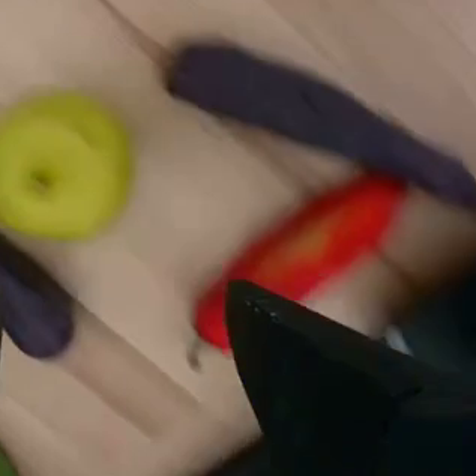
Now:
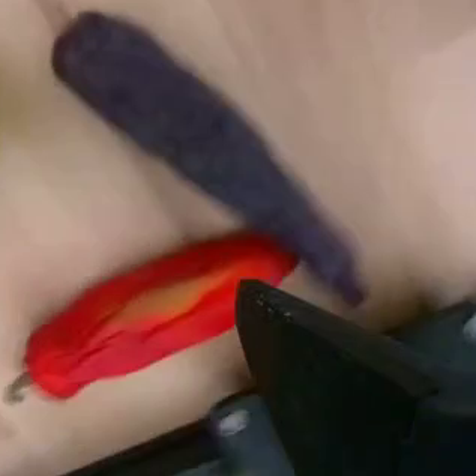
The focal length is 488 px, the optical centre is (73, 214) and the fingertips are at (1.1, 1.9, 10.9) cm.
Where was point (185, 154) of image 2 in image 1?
[287, 123]
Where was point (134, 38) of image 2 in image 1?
[227, 52]
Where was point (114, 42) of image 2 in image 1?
[210, 55]
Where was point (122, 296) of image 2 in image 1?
[260, 255]
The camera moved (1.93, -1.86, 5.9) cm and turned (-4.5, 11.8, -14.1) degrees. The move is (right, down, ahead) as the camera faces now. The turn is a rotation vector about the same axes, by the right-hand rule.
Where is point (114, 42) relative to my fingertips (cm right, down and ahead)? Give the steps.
In image 1: (210, 55)
Lens distortion: small
Without the rotation = (210, 55) rotated by (4.5, -11.8, 14.1) degrees = (147, 45)
Shift in x = 147 - 114 = 33 px
Pixels from centre = 147 - 73 = 74 px
Depth = (focal length · move right - pixels from centre · move ahead) / shift = (488 · 1.93 - 74 · 5.9) / 33 = (941.84 - 436.6) / 33 = 505.24 / 33 = 15.3 cm
Right of the camera = (x - centre x) · depth / focal length = (114 - 73) · 15.3 / 488 = 1.3 cm
Down from the camera = (y - centre y) · depth / focal length = (42 - 214) · 15.3 / 488 = -5.4 cm
From the fingertips = (right, down, depth) - fingertips = (1.3, -5.4, 15.3) - (1.1, 1.9, 10.9) = (0.2, -7.3, 4.4) cm
Between the fingers? no
